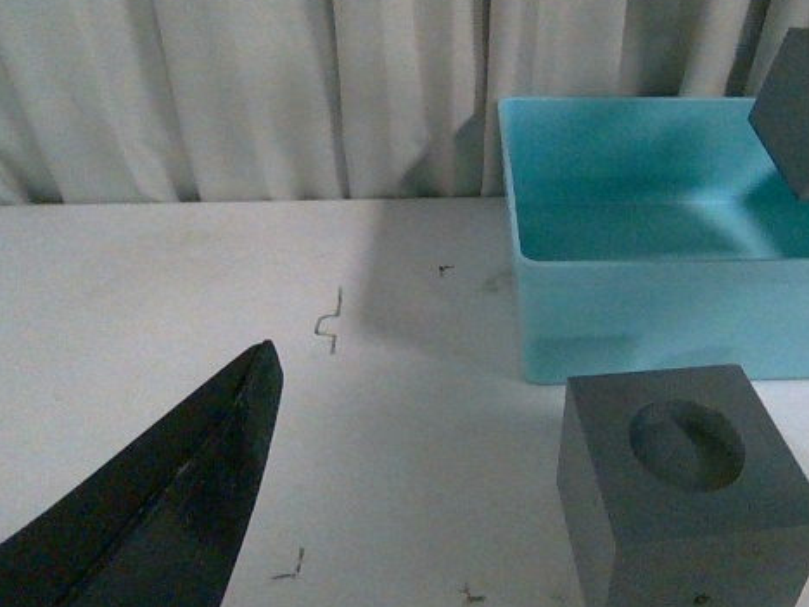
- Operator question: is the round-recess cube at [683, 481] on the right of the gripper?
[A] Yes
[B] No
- [A] Yes
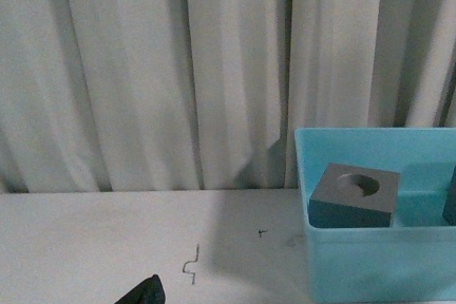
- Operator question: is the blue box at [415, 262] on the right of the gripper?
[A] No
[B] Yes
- [B] Yes
